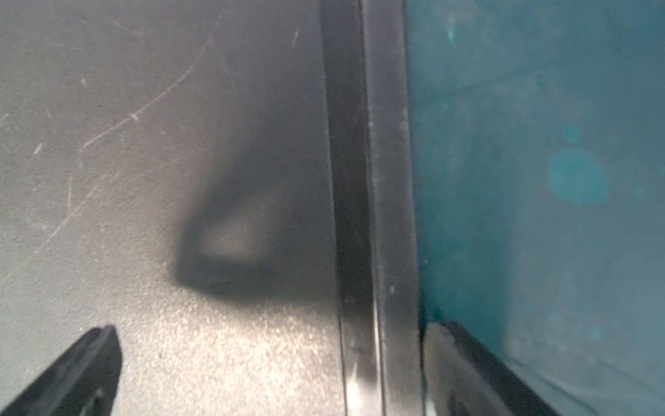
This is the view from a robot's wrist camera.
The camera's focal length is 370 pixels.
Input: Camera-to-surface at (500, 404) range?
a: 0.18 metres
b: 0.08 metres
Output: b
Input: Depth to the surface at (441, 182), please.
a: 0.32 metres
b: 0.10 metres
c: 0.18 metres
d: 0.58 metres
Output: b
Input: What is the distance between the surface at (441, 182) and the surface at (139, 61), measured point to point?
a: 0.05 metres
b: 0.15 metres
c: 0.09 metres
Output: c
